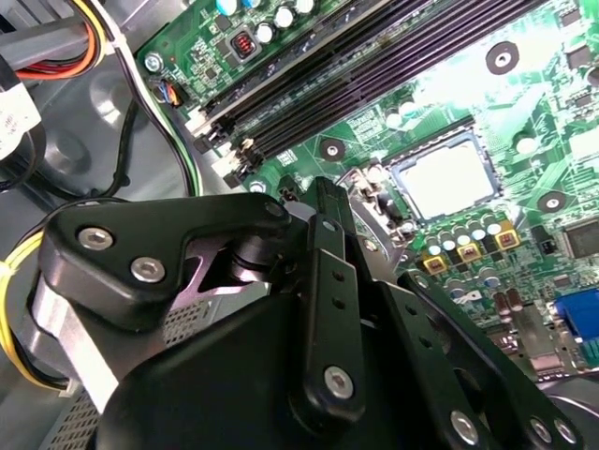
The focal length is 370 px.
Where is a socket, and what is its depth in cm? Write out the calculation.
Location: (400, 176)
Opposite edges: (406, 197), (482, 162)
Apparent span = √((482 − 406)² + (197 − 162)²) = 84 px
True span ≈ 3.6 cm
Depth = focal length × true span / apparent span = 370 × 3.6 / 84 = 15.9 cm
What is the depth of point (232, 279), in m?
0.11
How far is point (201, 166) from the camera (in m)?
0.19
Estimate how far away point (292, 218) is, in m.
0.12
